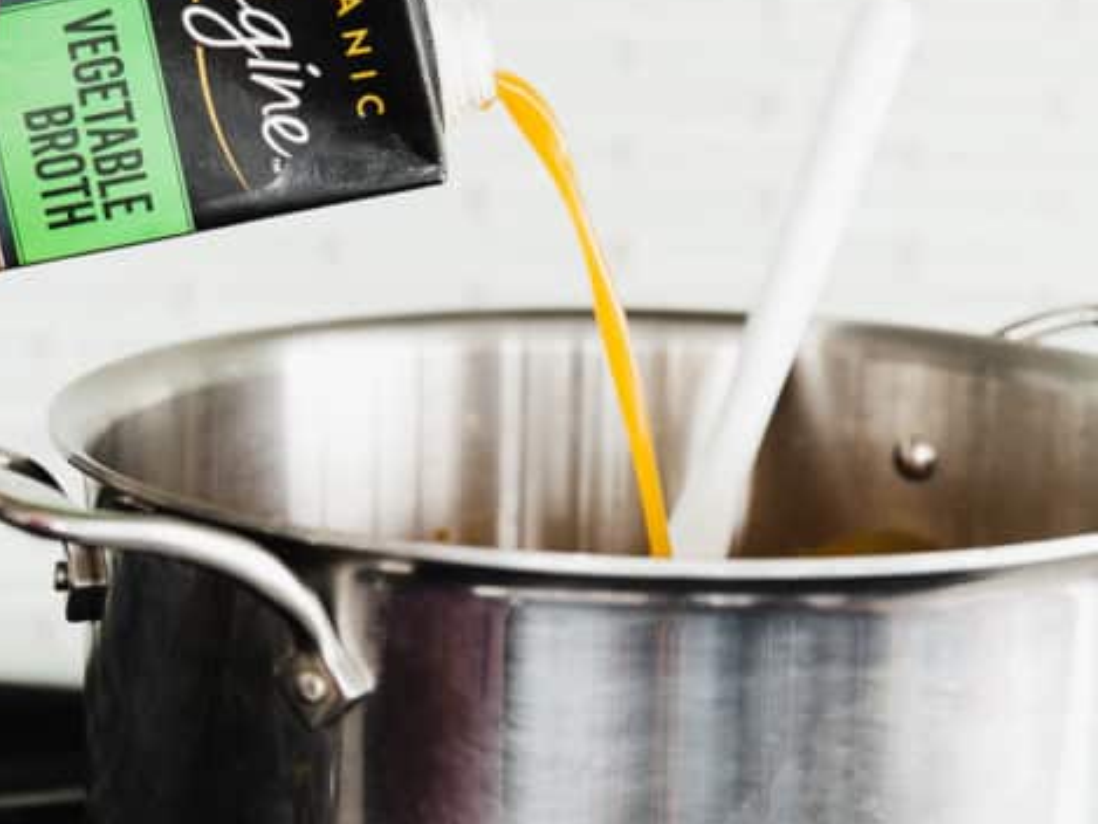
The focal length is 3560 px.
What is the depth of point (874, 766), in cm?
75.2
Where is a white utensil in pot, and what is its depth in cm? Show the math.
Position in the image: (794, 272)
Opposite edges: (691, 558), (897, 1)
Size in the image = √((897 - 691)² + (558 - 1)²) = 594 px
Real size ≈ 15.9 cm
Distance from the camera = focal length · real size / size in the image = 3560 · 15.9 / 594 = 95.3 cm
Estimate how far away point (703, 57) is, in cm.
112.2
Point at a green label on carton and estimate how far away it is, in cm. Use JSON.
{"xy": [83, 125], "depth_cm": 83.9}
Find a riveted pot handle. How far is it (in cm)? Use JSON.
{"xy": [136, 532], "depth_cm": 74.6}
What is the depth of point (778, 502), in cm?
105.6
